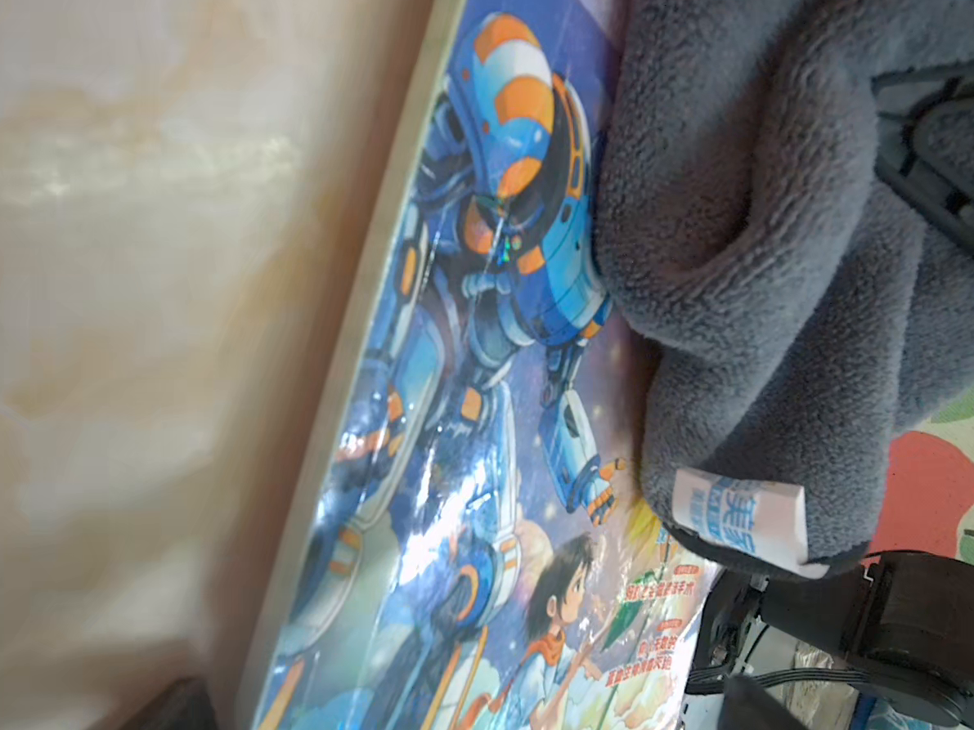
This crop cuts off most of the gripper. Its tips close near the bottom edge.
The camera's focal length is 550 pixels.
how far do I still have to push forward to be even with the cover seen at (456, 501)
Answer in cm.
2.9 cm.
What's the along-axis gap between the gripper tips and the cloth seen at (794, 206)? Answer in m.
0.051 m.
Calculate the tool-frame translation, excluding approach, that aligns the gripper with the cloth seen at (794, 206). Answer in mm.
Right by 66 mm, up by 69 mm.
